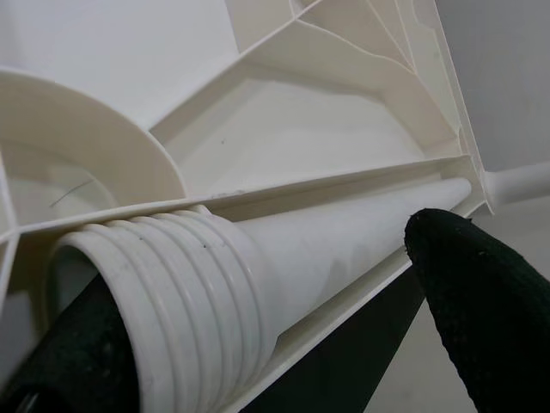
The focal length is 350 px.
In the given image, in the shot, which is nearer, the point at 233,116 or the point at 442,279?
the point at 442,279

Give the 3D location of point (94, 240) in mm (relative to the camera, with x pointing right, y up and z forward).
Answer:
(-33, -6, 63)

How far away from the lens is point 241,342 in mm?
73

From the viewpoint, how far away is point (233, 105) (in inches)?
5.53

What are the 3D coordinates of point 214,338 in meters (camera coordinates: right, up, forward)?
(-0.013, -0.025, 0.066)

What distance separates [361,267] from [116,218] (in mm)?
95

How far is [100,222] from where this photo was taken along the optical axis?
71 mm

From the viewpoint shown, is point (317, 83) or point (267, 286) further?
point (317, 83)

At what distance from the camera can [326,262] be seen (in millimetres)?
119

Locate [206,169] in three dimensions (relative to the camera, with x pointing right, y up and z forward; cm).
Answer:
(-2.7, 1.3, 12.7)

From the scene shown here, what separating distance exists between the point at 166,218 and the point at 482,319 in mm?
68

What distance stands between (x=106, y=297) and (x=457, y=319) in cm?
7.1

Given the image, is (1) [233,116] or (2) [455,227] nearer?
(2) [455,227]

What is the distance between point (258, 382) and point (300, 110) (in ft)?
0.411

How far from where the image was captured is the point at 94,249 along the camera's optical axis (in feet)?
0.202

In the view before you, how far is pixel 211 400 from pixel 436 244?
0.061 meters

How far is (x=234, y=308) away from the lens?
7.1 cm

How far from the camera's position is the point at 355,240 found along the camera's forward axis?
0.135 m

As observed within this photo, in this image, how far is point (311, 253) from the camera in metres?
0.113

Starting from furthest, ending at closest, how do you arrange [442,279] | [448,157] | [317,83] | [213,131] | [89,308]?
[448,157]
[317,83]
[213,131]
[442,279]
[89,308]

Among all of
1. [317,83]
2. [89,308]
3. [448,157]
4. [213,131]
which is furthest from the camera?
[448,157]

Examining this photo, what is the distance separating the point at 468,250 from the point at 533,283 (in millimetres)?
13

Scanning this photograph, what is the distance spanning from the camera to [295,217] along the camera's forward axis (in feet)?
0.391
